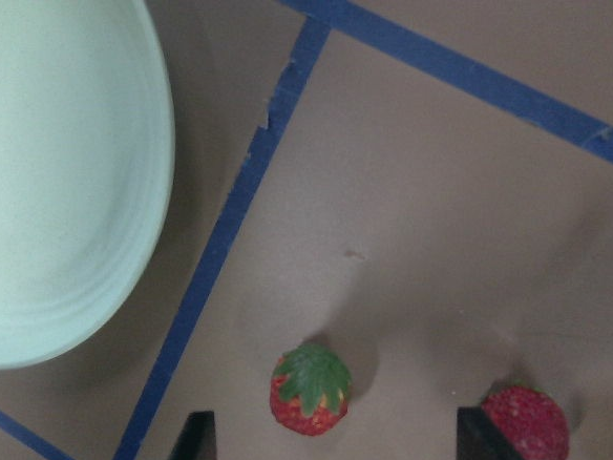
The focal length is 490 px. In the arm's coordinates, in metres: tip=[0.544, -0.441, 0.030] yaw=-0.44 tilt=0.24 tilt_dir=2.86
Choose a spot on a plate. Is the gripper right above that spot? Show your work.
Plate: pixel (68, 130)
Going straight down, the gripper lands at: (340, 413)
Offset right in the picture ≈ -0.111 m
Offset up in the picture ≈ 0.104 m
Picture right, in the arm's axes = (cos(yaw), sin(yaw)) = (cos(-0.44), sin(-0.44)) = (0.905, -0.426)
Picture up, in the arm's axes = (-sin(yaw), cos(yaw)) = (0.426, 0.905)
Move = offset right * picture right + offset up * picture up = -0.111 * (0.905, -0.426) + 0.104 * (0.426, 0.905) = (-0.056, 0.141) m
New position = tip + move = (0.544, -0.441) + (-0.056, 0.141) = (0.488, -0.300) m
Length of the move = sqrt((-0.056)^2 + 0.141^2) = 0.152 m
Lined up (within 0.02 m)? 0.152 >= 0.02, so no
